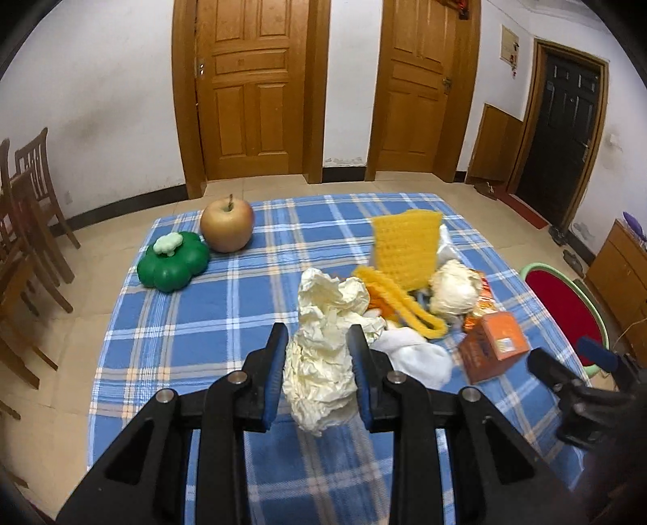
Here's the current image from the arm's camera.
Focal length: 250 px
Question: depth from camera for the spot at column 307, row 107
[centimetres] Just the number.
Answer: 149

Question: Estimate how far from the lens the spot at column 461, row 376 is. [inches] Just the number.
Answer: 7

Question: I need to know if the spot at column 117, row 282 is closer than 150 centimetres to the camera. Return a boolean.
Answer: True

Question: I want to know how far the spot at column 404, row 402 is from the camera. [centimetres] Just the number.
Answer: 6

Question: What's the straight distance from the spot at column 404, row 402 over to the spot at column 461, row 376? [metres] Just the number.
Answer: 0.17

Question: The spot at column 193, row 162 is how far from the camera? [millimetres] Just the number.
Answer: 1456

